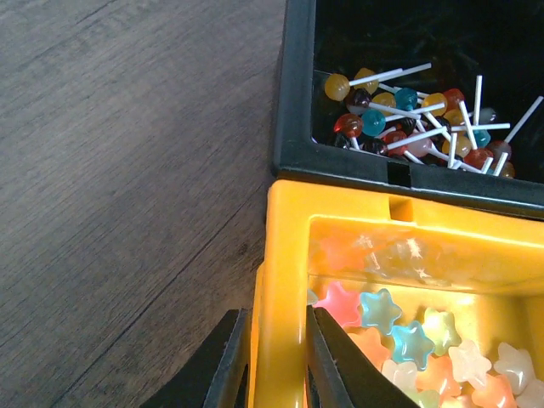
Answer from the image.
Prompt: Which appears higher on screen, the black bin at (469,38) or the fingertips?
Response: The black bin at (469,38) is higher in the frame.

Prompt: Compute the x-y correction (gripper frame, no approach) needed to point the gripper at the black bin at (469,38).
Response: Move the gripper 10.1 centimetres right and 7.9 centimetres up.

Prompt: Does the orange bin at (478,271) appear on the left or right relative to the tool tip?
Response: Going by the photo, right.

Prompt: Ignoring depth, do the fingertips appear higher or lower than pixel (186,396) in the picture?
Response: In the picture, the fingertips appear higher than pixel (186,396).

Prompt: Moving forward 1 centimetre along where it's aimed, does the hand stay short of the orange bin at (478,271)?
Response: Yes

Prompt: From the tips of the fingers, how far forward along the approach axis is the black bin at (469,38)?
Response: 12.3 centimetres ahead.

